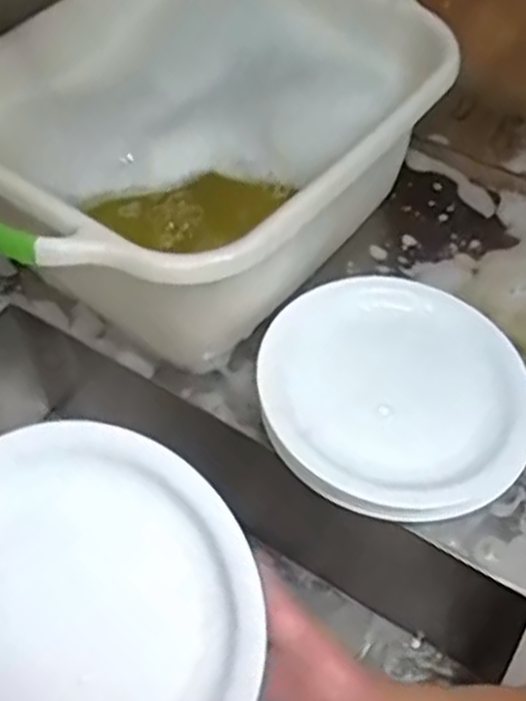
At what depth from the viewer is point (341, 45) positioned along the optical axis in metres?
0.71

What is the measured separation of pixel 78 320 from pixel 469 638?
0.48m

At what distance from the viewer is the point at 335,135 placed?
0.67m

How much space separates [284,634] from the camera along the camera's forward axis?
414 mm

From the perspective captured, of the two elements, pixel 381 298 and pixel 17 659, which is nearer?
pixel 17 659

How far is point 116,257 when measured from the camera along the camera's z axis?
53.4cm

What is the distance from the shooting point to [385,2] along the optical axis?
73.5cm

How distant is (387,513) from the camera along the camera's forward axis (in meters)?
0.59

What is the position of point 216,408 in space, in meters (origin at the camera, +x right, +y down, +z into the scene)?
(-0.041, 0.052, 0.676)

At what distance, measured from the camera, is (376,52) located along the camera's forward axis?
706 mm

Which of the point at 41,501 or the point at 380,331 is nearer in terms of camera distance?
the point at 41,501

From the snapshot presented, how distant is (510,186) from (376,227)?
0.17 metres

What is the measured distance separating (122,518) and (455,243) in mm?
503

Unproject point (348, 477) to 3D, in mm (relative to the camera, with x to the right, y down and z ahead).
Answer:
(66, 99, 597)

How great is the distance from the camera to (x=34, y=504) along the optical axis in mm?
459

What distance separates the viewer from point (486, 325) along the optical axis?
2.272 ft

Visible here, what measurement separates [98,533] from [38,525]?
38mm

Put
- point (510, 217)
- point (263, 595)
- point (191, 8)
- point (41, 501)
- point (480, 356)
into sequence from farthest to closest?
point (510, 217)
point (191, 8)
point (480, 356)
point (41, 501)
point (263, 595)

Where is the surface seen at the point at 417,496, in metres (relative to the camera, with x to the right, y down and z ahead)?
(0.118, 0.112, 0.591)

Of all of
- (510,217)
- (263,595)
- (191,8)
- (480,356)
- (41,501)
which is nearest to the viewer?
(263,595)

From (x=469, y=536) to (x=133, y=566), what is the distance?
0.931ft

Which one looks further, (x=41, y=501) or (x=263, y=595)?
(x=41, y=501)

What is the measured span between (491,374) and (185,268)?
28.4 centimetres
